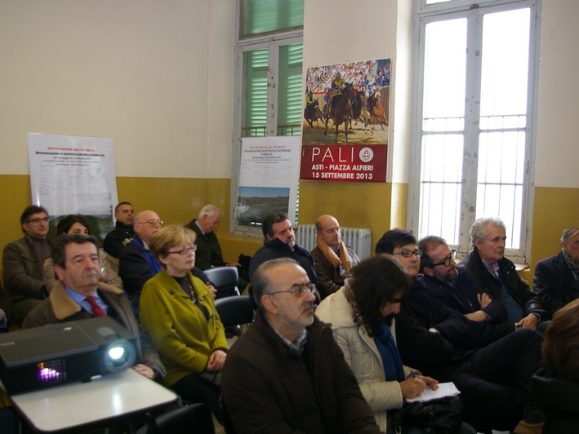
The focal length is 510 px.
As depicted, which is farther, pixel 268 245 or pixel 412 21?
pixel 412 21

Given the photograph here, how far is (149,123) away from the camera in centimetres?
548

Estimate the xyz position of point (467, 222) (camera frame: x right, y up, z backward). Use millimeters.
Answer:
(1732, -52, -4918)

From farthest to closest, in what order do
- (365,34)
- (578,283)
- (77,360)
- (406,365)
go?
(365,34)
(578,283)
(406,365)
(77,360)

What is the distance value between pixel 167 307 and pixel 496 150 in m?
3.61

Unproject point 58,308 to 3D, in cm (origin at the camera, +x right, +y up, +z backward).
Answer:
(-98, -39, -214)

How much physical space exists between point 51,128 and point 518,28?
4365 millimetres

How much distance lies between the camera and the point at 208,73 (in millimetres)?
6143

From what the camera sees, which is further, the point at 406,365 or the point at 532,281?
the point at 532,281

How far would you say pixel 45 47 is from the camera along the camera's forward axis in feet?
14.9

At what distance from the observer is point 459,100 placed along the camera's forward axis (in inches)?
194

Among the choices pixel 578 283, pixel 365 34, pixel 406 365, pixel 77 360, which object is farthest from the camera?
pixel 365 34

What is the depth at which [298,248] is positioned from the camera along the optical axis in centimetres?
402

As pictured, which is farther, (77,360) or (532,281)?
(532,281)

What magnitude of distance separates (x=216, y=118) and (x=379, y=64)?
7.32 ft

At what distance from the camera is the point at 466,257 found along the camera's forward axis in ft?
11.5

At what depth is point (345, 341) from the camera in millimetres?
2111

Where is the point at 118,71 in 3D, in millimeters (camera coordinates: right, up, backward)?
(-1744, 1482, -5149)

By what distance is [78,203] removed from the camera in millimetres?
4833

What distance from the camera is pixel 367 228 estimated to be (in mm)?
5068

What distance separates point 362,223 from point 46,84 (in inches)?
127

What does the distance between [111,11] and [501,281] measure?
173 inches

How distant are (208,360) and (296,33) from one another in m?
4.42
